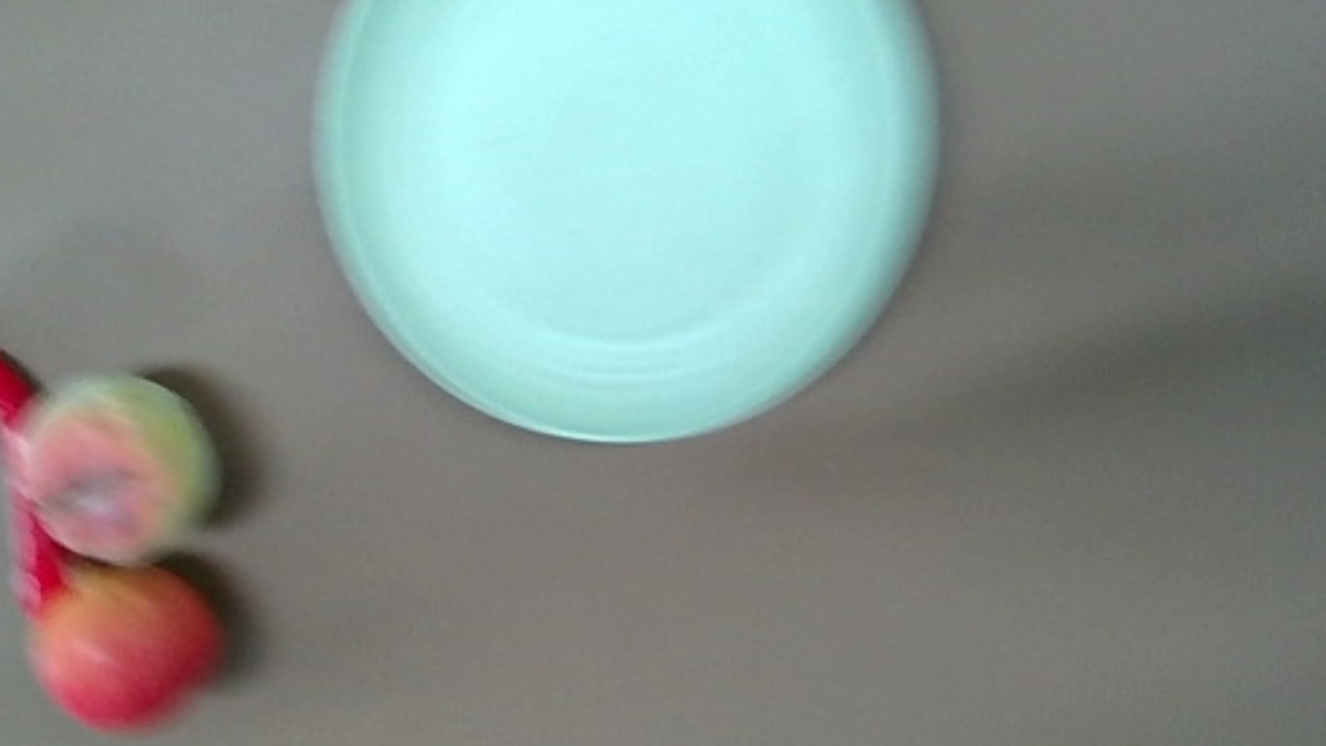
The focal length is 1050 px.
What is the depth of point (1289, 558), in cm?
40.0
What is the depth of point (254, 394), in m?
0.485
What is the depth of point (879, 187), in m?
0.385
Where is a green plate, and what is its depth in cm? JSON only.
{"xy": [629, 114], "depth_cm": 40.7}
